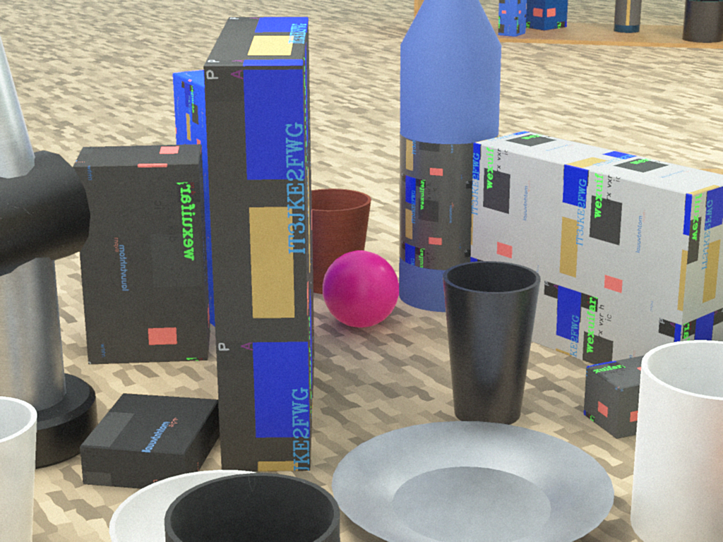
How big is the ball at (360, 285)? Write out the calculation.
Real size ≈ 6.5 cm
Edges: (360, 250), (360, 327)
Size in the image = 327 - 250 = 77 px
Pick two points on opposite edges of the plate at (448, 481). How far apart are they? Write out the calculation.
Real size ≈ 17.8 cm
Edges: (332, 481), (611, 481)
Size in the image = 611 - 332 = 279 px
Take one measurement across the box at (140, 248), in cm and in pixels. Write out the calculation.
Real size ≈ 17.6 cm
Edges: (136, 146), (146, 362)
Size in the image = √((146 - 136)² + (362 - 146)²) = 216 px
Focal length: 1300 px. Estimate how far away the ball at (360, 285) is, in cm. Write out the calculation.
Distance = focal length · real size / size in the image = 1300 · 6.5 / 77 = 109.7 cm
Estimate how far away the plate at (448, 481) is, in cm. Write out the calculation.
Distance = focal length · real size / size in the image = 1300 · 17.8 / 279 = 82.9 cm
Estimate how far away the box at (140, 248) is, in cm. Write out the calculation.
Distance = focal length · real size / size in the image = 1300 · 17.6 / 216 = 105.9 cm
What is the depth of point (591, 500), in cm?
81.9
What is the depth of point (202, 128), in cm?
108.6
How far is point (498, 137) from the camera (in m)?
1.12
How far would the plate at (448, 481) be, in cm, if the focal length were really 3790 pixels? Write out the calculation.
Distance = focal length · real size / size in the image = 3790 · 17.8 / 279 = 241.8 cm
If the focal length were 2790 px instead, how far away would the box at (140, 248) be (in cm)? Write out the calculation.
Distance = focal length · real size / size in the image = 2790 · 17.6 / 216 = 227.3 cm
